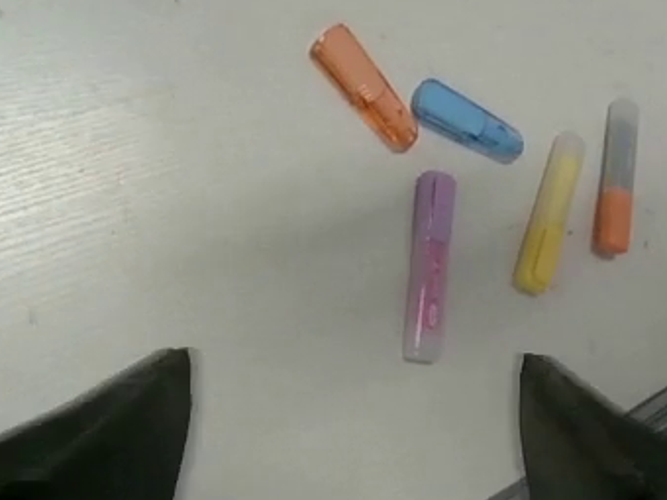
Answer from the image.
Question: How far is the fingertip position from the blue pen seen at (440, 108)?
A. 36.3 centimeters
B. 61.2 centimeters
Answer: A

Question: What side-to-side motion aligns the claw with the orange highlighter seen at (615, 206)?
A. 17.1 centimeters right
B. 17.1 centimeters left
Answer: A

Question: What is the projected distance from the fingertips to the orange highlighter seen at (615, 206) along the approach direction?
A. 45.3 centimeters
B. 31.1 centimeters
Answer: B

